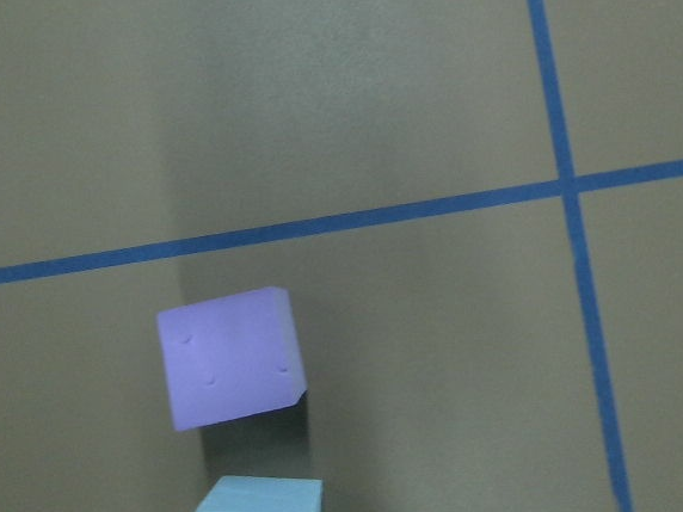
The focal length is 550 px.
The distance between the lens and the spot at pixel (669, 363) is 34.0 centimeters.
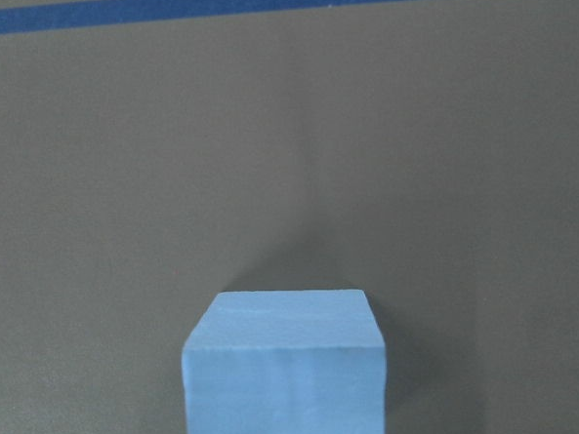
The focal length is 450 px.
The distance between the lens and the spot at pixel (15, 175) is 19.0 centimeters.
